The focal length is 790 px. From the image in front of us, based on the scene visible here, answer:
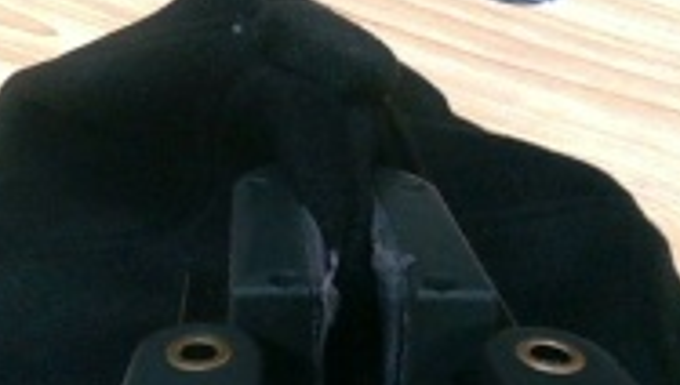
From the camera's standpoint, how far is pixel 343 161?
0.115 m

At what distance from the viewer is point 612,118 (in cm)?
27.4

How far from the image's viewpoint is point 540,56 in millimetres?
287

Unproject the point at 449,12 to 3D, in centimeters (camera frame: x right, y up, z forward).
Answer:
(3.9, 6.6, 29.6)

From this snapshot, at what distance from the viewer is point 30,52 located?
26.9 centimetres

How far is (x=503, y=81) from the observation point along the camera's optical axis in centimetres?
28.0

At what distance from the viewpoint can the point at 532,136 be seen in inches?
10.53

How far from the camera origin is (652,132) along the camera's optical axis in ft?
0.892

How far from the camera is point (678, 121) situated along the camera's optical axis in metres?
0.275

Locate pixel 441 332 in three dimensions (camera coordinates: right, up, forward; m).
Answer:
(0.010, -0.014, 0.080)

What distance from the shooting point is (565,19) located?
0.297 metres

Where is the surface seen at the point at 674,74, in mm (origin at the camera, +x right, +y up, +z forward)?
(114, 41, 286)
